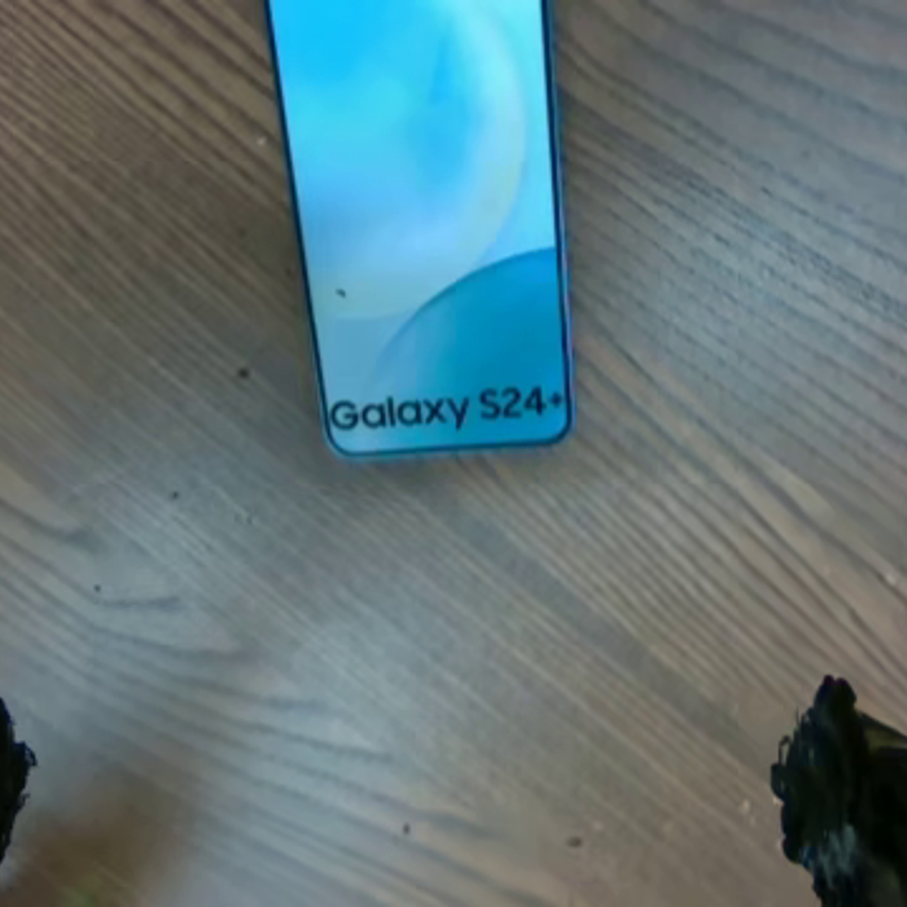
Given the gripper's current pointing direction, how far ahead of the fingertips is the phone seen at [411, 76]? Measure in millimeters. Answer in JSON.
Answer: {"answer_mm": 169}
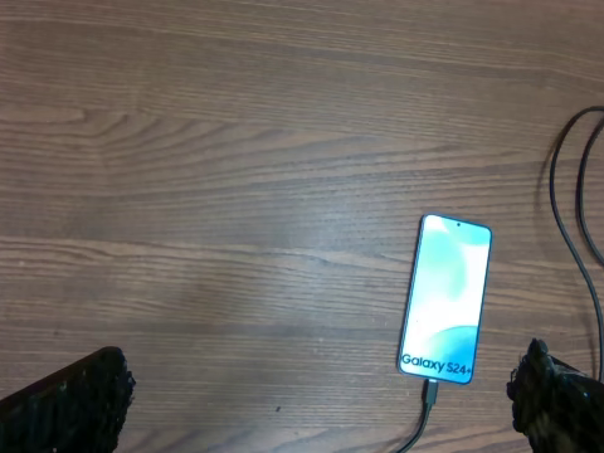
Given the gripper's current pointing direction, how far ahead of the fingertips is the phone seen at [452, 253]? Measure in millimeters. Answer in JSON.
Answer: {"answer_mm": 285}
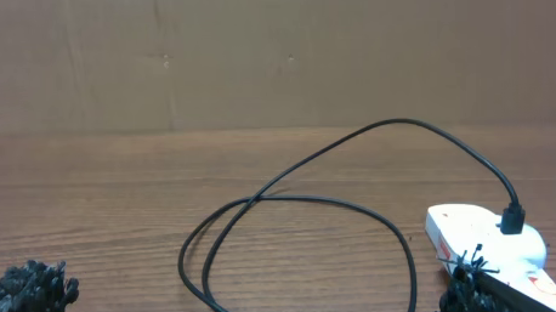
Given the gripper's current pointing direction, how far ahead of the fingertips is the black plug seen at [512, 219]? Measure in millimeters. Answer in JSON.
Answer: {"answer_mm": 166}
